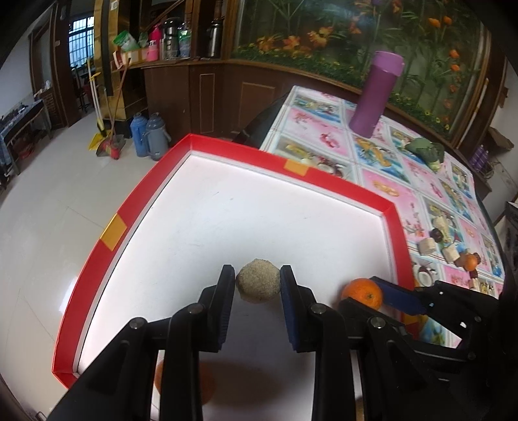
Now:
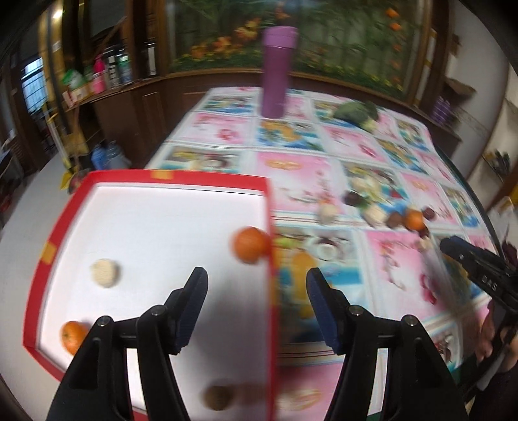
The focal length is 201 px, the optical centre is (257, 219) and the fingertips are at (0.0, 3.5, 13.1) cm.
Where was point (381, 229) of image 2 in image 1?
[451, 265]
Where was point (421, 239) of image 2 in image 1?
[471, 279]
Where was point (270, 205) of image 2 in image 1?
[400, 231]
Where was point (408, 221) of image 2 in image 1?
[467, 263]
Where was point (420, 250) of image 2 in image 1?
[470, 288]
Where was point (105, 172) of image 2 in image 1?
[206, 141]
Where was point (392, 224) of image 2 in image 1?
[458, 263]
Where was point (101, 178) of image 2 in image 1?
[199, 147]
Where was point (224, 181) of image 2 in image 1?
[356, 194]
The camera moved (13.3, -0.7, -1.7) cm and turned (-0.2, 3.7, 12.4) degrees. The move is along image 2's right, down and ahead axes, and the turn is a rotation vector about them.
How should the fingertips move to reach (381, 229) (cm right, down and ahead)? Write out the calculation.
Match in image 1: (451, 265)
Lens distortion: too large to triangulate
Depth ≈ 22.9 cm
Right of the camera ≈ 16.5 cm
Down from the camera ≈ 1.3 cm
Offset = (right, down, depth) - fingertips = (16.5, 1.3, 22.9) - (0.0, 3.5, 13.1) = (16.5, -2.2, 9.8) cm
Between the fingers? no
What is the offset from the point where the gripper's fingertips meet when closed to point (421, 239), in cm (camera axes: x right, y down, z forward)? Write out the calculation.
Match in image 1: (471, 279)
Lens distortion: too large to triangulate
Depth ≈ 20.3 cm
Right of the camera ≈ 22.2 cm
Down from the camera ≈ 2.8 cm
Offset = (right, down, depth) - fingertips = (22.2, 2.8, 20.3) - (0.0, 3.5, 13.1) = (22.2, -0.7, 7.2) cm
Between the fingers? no
